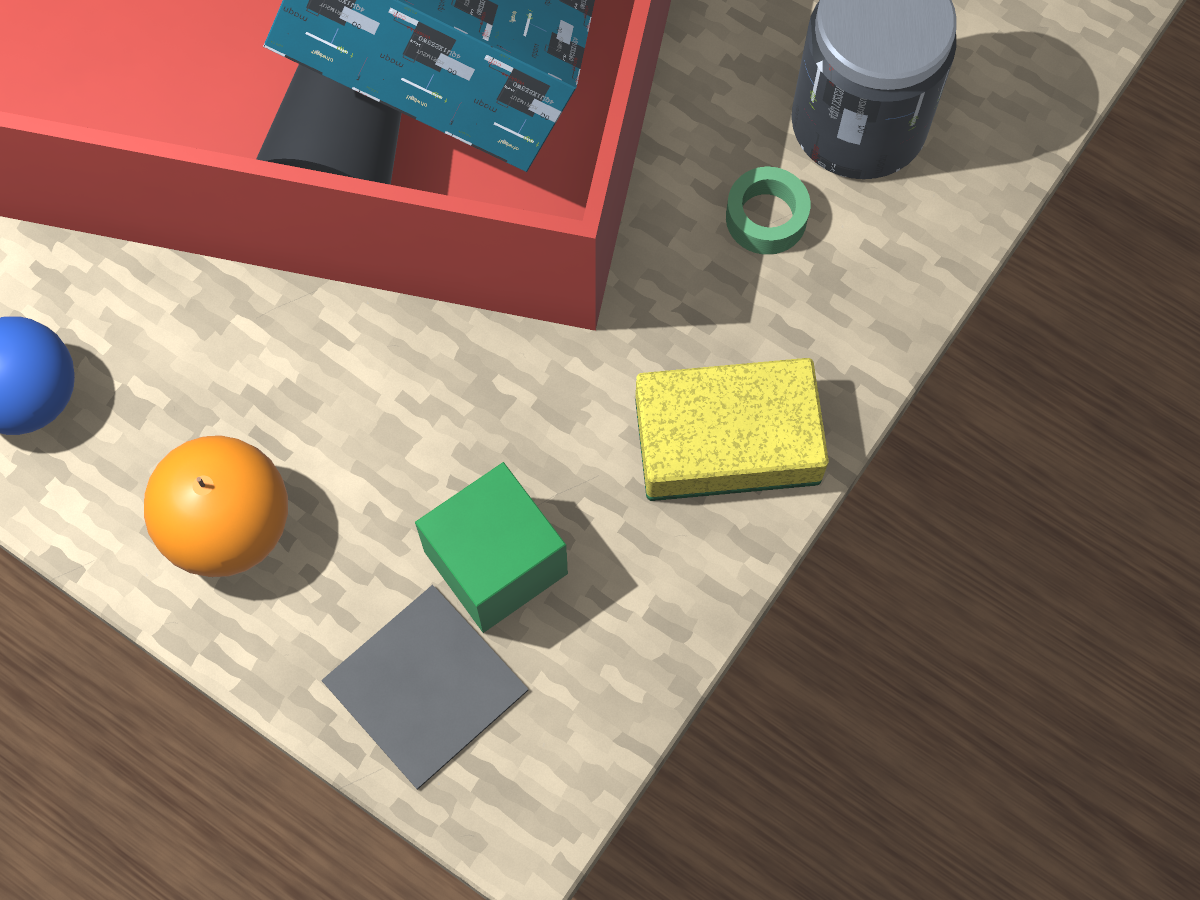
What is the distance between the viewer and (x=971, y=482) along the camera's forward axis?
189.1 centimetres

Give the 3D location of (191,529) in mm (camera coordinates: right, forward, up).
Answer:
(-215, 939, -42)

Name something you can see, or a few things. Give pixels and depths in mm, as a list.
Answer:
- jar (872, 82): 983 mm

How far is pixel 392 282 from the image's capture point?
1.045m

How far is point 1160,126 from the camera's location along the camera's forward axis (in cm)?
203.7

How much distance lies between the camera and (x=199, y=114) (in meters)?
1.095

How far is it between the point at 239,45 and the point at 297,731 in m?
0.433

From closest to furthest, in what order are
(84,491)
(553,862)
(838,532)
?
(553,862) → (84,491) → (838,532)

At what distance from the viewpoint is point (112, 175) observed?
3.240 ft

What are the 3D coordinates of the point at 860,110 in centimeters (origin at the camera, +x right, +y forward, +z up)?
(14.7, 100.6, 19.1)

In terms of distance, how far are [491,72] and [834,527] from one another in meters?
1.019

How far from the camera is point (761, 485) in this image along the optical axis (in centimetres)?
100.6

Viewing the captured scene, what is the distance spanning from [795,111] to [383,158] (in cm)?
25.0

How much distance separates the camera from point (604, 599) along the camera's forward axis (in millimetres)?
994

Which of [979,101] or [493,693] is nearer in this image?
[493,693]

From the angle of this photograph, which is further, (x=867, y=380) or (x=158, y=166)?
(x=867, y=380)

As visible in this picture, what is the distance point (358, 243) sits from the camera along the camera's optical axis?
1.004 m

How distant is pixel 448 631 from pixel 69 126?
341mm
